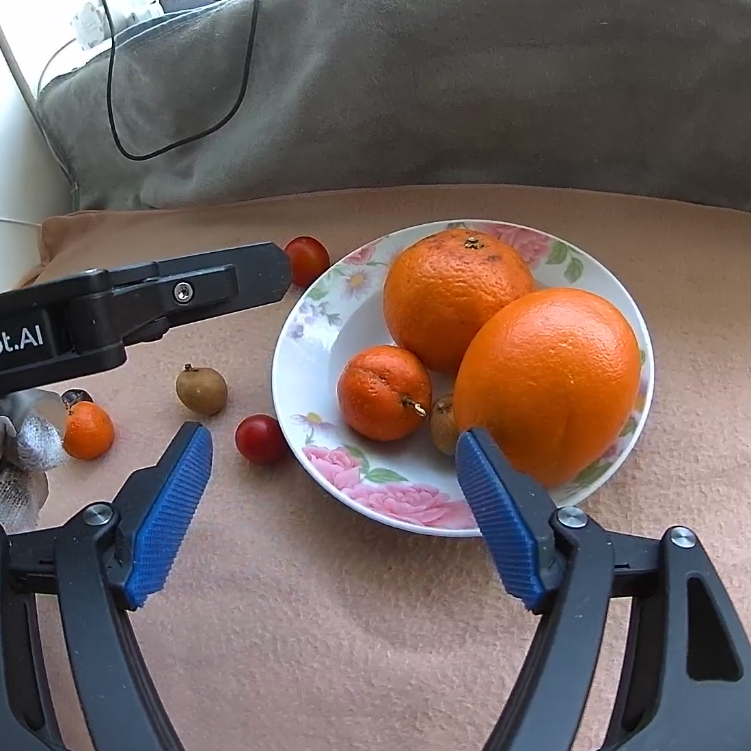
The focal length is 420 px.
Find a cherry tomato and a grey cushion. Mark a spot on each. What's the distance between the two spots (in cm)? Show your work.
Cherry tomato: pixel (261, 439), depth ≈ 18.8 cm
Grey cushion: pixel (466, 82), depth ≈ 22.4 cm
Difference in the image plane ≈ 23.6 cm
Depth difference = 22.4 − 18.8 = 3.6 cm
Straight-line distance = √(difference in the image plane² + depth difference²) = √(23.6² + 3.6²) = 23.9 cm
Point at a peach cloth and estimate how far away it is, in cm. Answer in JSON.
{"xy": [397, 642], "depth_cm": 12.2}
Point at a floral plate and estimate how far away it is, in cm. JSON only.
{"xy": [369, 492], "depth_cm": 14.7}
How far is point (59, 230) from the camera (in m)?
0.44
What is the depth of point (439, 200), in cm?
29.0
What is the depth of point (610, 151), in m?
0.22
